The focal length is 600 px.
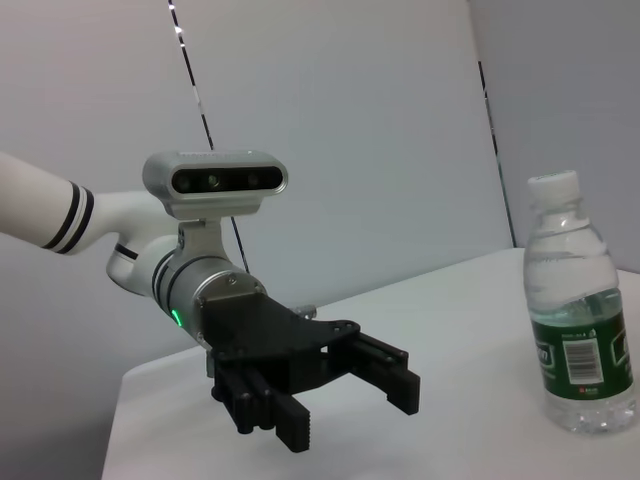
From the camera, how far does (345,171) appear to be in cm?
86.1

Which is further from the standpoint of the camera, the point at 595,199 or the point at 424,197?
the point at 424,197

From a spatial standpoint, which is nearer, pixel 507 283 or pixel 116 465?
pixel 116 465

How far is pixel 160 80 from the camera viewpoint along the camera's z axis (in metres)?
0.776

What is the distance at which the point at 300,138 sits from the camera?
83.8 cm

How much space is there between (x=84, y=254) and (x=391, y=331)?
0.407 meters

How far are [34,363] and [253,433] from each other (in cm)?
40.4

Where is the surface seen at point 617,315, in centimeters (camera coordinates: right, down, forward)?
(19.1, 4.9, 40.3)

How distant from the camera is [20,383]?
0.799m

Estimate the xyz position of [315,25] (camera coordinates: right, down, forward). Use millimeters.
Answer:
(-15, -290, 818)

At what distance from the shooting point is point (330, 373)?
0.333 m

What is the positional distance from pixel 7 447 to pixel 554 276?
74.4cm

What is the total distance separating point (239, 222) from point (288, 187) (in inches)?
3.30

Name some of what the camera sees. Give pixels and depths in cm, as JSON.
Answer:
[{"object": "bottle", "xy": [580, 319], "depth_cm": 40.0}]

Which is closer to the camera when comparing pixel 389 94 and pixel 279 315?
pixel 279 315

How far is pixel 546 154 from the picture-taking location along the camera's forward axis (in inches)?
31.32

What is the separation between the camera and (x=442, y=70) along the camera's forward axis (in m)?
0.871

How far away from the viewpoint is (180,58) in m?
0.778
